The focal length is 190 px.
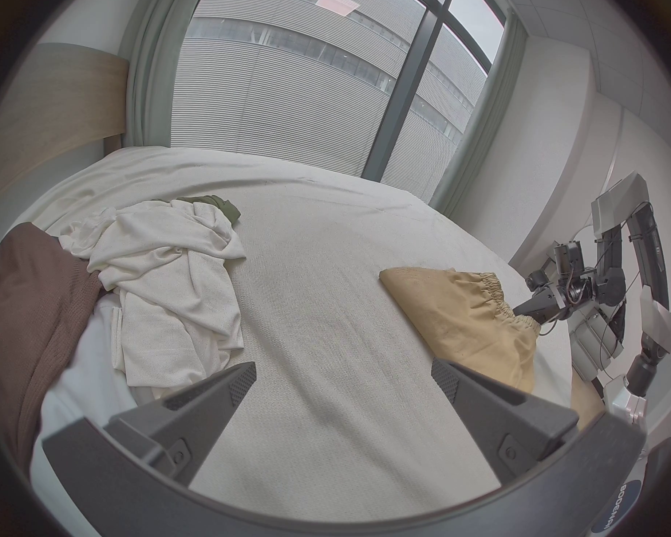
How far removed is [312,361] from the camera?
0.539ft

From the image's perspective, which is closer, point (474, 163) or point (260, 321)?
point (260, 321)

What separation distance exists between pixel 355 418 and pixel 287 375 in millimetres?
68

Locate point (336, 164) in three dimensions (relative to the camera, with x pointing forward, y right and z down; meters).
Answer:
(1.230, 0.005, -0.729)

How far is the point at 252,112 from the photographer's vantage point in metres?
0.819

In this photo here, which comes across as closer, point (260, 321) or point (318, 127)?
point (260, 321)

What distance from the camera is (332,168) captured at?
4.061 ft

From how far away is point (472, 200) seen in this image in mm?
1572

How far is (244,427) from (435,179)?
197.0 cm

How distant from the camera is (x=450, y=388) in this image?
69 millimetres

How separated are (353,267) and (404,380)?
182mm

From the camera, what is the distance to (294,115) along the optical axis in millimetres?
925

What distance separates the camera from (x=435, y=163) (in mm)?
1408

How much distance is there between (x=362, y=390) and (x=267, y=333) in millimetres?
104

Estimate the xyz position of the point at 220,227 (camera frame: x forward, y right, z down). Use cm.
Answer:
(21.8, -14.7, -5.2)

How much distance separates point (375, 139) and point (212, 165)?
1.178m

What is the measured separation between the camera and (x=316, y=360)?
16.7 centimetres

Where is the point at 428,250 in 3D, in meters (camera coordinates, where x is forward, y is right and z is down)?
(0.468, 0.246, -0.047)

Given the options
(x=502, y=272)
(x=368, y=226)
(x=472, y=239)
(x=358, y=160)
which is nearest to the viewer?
(x=368, y=226)

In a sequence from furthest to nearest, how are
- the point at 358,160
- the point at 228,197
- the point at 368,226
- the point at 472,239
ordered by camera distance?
the point at 358,160
the point at 472,239
the point at 368,226
the point at 228,197

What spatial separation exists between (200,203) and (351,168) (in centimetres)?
128.3

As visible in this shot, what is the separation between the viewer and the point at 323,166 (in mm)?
1198

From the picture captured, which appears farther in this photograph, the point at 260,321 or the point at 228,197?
the point at 228,197
